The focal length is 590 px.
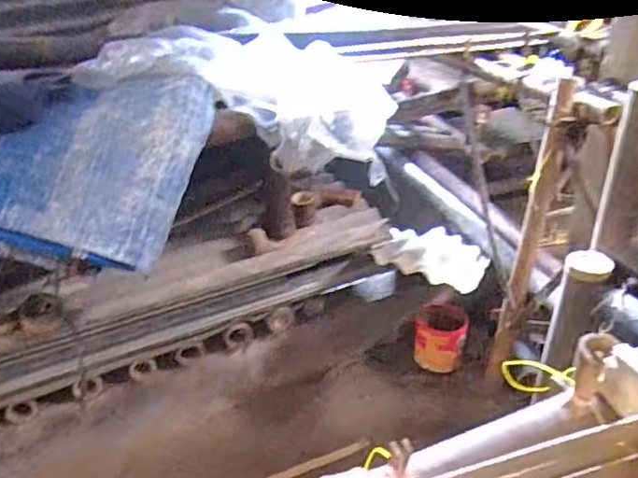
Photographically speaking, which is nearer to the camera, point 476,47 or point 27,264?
point 27,264

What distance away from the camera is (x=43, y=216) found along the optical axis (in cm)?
113.4

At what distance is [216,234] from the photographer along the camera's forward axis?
1.509 metres

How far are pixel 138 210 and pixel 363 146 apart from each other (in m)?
0.615

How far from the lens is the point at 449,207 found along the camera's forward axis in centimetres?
204.8

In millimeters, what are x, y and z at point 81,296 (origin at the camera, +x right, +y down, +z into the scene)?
(-537, 130, 1311)

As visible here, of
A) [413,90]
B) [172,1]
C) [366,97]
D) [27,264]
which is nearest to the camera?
[27,264]

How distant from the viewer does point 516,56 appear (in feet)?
5.718

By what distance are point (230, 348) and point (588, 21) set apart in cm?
152.3

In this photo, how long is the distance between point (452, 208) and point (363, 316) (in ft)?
1.823

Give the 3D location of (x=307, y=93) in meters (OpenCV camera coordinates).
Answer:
(-0.029, -0.371, 1.505)

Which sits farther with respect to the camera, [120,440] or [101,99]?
[120,440]

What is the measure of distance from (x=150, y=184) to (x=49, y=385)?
0.573m

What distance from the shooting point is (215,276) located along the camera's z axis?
1.442 metres

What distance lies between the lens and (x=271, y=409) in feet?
5.479

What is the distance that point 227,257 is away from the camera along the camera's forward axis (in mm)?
1512

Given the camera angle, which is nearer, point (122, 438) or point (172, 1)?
point (122, 438)

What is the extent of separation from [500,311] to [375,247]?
0.376 metres

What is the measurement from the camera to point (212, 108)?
4.461 feet

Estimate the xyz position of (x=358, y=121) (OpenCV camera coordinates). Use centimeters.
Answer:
(10.2, -30.7, 154.8)

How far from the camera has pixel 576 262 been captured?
44.42 inches

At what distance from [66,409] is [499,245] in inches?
47.79

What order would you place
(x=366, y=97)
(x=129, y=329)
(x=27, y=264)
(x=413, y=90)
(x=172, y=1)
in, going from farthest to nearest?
(x=413, y=90) > (x=172, y=1) > (x=366, y=97) > (x=129, y=329) > (x=27, y=264)
